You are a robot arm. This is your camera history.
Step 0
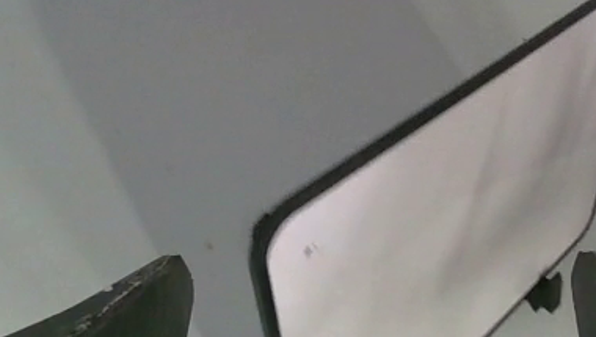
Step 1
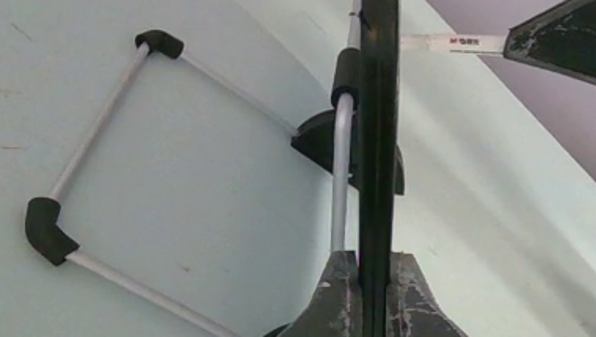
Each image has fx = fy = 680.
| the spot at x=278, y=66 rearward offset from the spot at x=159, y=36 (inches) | 2.8 |
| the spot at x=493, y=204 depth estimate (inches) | 20.8 |
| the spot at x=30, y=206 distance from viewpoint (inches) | 10.2 |
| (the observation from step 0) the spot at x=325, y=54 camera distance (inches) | 19.1 |
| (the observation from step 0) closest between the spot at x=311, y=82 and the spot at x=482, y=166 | spot at x=482, y=166 |
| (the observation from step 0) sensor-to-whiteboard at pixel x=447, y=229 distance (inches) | 12.8 |
